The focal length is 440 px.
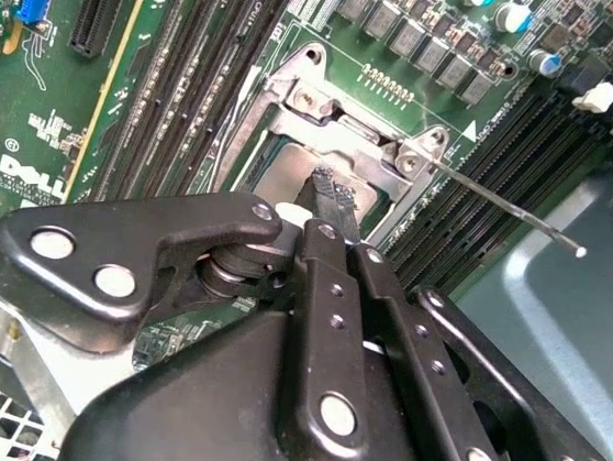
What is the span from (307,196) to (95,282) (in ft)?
0.316

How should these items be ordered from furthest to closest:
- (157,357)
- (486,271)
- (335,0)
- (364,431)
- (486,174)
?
(157,357), (486,271), (486,174), (335,0), (364,431)

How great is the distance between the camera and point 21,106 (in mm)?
156

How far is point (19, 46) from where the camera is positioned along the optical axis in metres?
0.145

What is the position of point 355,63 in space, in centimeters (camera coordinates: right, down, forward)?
(1.7, -5.8, 15.2)

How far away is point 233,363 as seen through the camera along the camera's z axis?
0.068m

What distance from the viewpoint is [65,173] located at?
0.169 meters

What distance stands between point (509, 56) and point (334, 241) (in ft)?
0.315

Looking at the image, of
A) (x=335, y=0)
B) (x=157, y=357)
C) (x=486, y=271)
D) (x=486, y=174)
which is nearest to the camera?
(x=335, y=0)

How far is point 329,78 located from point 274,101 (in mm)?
21

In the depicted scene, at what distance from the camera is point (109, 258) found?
0.071 m

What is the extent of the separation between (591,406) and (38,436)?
27.2cm

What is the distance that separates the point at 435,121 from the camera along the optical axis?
0.540 feet

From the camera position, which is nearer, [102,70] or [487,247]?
[102,70]

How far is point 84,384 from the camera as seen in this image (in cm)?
6.2

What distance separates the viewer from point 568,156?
171 mm

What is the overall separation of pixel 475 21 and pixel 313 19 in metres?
0.054

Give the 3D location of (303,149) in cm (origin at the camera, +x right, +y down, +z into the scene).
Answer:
(-0.1, -3.0, 16.2)

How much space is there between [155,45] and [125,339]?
111mm

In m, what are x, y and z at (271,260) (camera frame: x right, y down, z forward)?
(-0.009, 0.008, 0.110)

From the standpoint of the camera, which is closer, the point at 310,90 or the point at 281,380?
the point at 281,380

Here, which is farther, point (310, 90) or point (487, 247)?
point (487, 247)

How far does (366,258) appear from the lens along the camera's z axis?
0.404 feet
